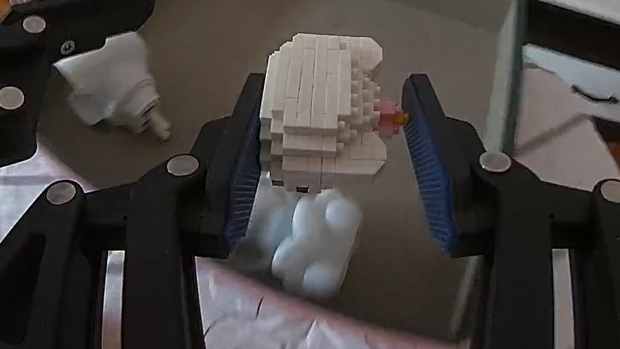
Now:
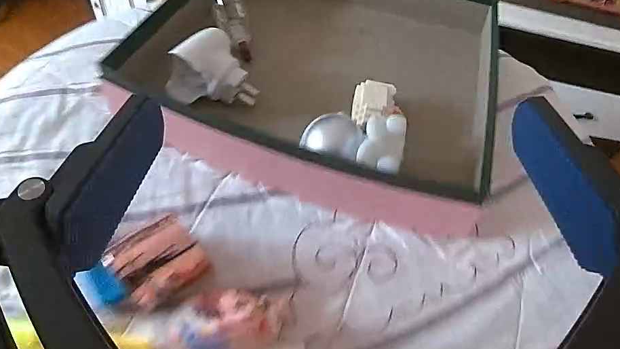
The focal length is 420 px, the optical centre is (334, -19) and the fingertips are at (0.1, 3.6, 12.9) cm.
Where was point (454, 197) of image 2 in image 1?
[418, 333]
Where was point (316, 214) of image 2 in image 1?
[234, 304]
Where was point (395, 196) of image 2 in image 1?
[331, 317]
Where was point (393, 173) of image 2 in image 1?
[328, 293]
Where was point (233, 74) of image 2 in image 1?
[138, 98]
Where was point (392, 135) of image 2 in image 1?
[333, 231]
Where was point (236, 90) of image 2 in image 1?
[141, 120]
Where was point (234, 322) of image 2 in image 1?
out of view
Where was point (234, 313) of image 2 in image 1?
out of view
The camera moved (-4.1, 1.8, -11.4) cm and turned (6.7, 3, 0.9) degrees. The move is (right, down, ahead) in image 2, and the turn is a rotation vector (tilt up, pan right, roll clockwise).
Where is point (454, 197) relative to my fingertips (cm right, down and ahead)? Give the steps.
Match in image 1: (418, 333)
Lens distortion: too large to triangulate
Depth by eye ≈ 21.0 cm
Right of the camera ≈ 6.9 cm
Down from the camera ≈ 12.4 cm
From the fingertips = (right, down, depth) - fingertips = (6.9, 12.4, 21.0) - (0.1, 3.6, 12.9) = (6.8, 8.8, 8.1) cm
Between the fingers? no
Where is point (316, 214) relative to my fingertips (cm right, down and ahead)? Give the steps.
Match in image 1: (234, 304)
Lens distortion: too large to triangulate
Depth by eye ≈ 24.7 cm
Right of the camera ≈ -1.2 cm
Down from the camera ≈ 15.4 cm
From the fingertips = (right, down, depth) - fingertips = (-1.2, 15.4, 24.7) - (0.1, 3.6, 12.9) = (-1.3, 11.8, 11.8) cm
Between the fingers? no
